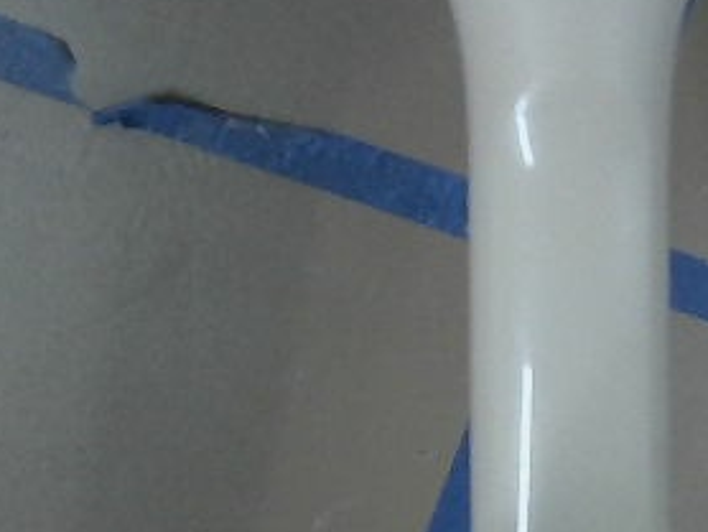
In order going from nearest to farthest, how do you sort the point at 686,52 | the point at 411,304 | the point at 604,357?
1. the point at 604,357
2. the point at 686,52
3. the point at 411,304

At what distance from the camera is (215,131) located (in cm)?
19.6

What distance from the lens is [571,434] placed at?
0.403ft

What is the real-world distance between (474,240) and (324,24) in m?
0.069

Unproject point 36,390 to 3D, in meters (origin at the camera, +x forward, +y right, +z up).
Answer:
(0.216, -0.056, -0.022)

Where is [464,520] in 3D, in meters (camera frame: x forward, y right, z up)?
(0.213, 0.020, -0.047)

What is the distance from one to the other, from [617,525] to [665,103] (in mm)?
46

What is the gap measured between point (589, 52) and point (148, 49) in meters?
0.093

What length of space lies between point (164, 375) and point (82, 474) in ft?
0.087

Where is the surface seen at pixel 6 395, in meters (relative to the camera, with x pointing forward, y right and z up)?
(0.217, -0.061, -0.023)

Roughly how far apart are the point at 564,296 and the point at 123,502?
0.124 meters

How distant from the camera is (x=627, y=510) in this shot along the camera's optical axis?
4.85 inches

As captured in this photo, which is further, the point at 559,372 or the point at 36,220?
the point at 36,220

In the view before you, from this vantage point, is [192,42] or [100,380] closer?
[192,42]

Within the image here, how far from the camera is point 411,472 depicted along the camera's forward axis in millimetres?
211

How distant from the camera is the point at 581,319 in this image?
0.122 meters

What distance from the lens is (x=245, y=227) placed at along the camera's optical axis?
20.1 cm

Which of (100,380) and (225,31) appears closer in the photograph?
(225,31)

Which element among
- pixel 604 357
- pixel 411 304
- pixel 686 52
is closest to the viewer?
pixel 604 357

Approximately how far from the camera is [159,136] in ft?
0.649

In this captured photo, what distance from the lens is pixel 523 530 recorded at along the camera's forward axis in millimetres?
125

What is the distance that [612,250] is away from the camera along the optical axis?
122mm

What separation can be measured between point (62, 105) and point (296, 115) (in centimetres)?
3.8
